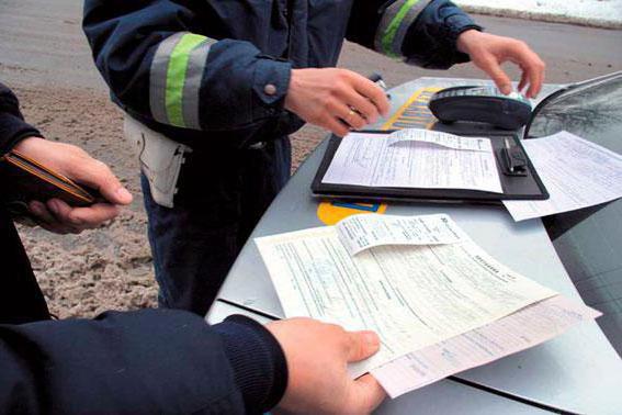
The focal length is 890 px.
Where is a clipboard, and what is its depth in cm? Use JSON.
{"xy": [453, 195], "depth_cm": 116.0}
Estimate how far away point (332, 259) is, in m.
1.043
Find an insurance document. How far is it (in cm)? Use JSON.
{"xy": [393, 288], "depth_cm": 100.4}
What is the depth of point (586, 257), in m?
1.075
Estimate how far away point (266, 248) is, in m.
1.059
